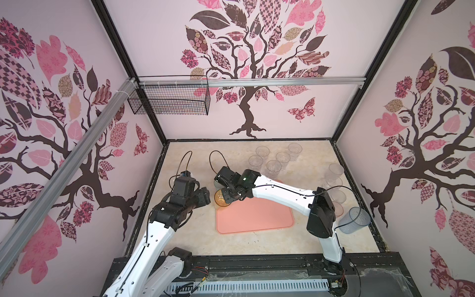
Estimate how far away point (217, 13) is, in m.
0.725
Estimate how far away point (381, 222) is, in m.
0.891
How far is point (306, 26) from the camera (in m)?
0.764
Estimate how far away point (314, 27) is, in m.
0.771
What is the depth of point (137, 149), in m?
0.967
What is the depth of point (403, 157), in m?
0.755
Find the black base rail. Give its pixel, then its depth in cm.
(364, 267), 76.6 cm
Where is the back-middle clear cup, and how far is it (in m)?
(283, 158), 1.091 m
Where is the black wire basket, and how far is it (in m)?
(152, 95), 0.958 m
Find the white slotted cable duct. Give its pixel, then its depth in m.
(314, 284), 0.724 m
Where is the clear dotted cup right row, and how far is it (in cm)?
(337, 168), 100.7 cm
